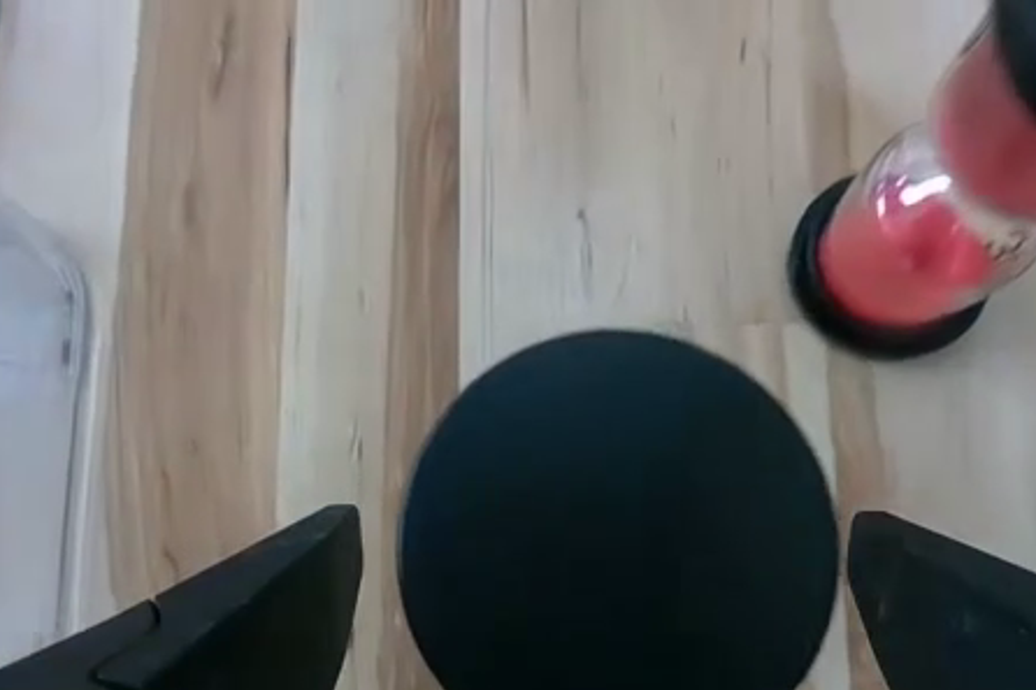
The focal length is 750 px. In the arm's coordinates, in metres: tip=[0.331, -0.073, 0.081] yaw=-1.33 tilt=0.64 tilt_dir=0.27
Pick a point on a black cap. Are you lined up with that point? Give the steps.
Black cap: at (619, 547)
Where the gripper would land if lowered vertically: (606, 555)
Gap right in the picture: about -0.001 m
Gap up in the picture: about -0.003 m
Picture right, in the arm's axes = (cos(yaw), sin(yaw)) = (cos(-1.33), sin(-1.33)) = (0.238, -0.971)
Picture up, in the arm's axes = (-sin(yaw), cos(yaw)) = (0.971, 0.238)
Move = gap right * picture right + gap up * picture up = -0.001 * (0.238, -0.971) + (-0.003) * (0.971, 0.238) = (-0.003, 0.000) m
New position = tip + move = (0.331, -0.073) + (-0.003, 0.000) = (0.328, -0.073) m
Length of the move = sqrt((-0.003)^2 + 0.000^2) = 0.003 m
Lined up (within 0.02 m)? 0.003 < 0.02, so yes
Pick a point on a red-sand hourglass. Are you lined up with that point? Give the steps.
Red-sand hourglass: at (904, 233)
Where the gripper would land if lowered vertically: (606, 555)
Gap right in the picture: about 0.060 m
Gap up in the picture: about 0.063 m
Picture right, in the arm's axes = (cos(yaw), sin(yaw)) = (cos(-1.33), sin(-1.33)) = (0.238, -0.971)
Picture up, in the arm's axes = (-sin(yaw), cos(yaw)) = (0.971, 0.238)
Move = gap right * picture right + gap up * picture up = 0.060 * (0.238, -0.971) + 0.063 * (0.971, 0.238) = (0.075, -0.043) m
New position = tip + move = (0.331, -0.073) + (0.075, -0.043) = (0.406, -0.116) m
Length of the move = sqrt(0.075^2 + (-0.043)^2) = 0.086 m
Lined up (within 0.02 m)? 0.086 >= 0.02, so no
